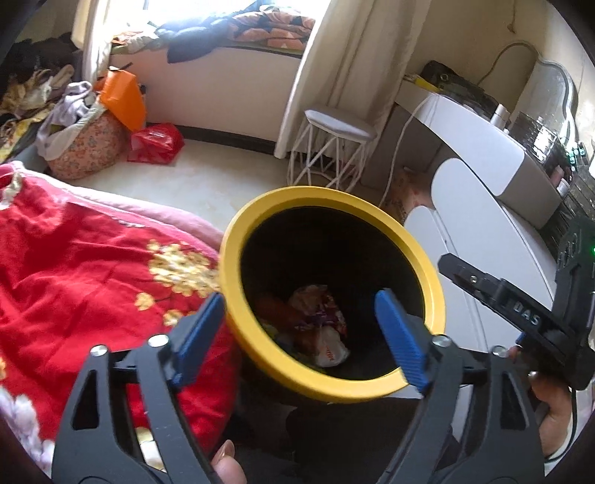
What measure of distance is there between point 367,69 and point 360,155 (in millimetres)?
470

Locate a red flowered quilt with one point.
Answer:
(86,276)

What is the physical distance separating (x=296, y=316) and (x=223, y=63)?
1328mm

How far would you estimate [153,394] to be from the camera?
0.141 ft

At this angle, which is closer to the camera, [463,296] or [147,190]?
[463,296]

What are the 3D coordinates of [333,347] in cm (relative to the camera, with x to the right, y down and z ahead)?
(6.2, 19.0, 36.2)

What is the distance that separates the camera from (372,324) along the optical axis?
345 millimetres

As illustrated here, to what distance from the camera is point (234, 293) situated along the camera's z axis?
18.0 centimetres

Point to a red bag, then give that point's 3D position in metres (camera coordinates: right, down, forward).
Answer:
[156, 143], at (-0.807, -0.537, 1.058)

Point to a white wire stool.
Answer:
[341,123]

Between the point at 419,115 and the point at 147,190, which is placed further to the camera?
the point at 147,190

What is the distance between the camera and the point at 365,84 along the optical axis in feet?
3.133

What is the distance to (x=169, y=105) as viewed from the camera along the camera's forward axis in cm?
113.7

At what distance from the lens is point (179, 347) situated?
0.223ft

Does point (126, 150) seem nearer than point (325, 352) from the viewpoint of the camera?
No

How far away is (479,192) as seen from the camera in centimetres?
42.5

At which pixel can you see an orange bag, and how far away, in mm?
(125, 97), 830 mm

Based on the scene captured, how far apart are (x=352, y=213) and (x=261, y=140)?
1.208m

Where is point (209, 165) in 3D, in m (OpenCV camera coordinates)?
(-0.502, -0.409, 1.201)

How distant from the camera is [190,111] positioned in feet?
3.898

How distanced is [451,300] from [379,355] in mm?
319
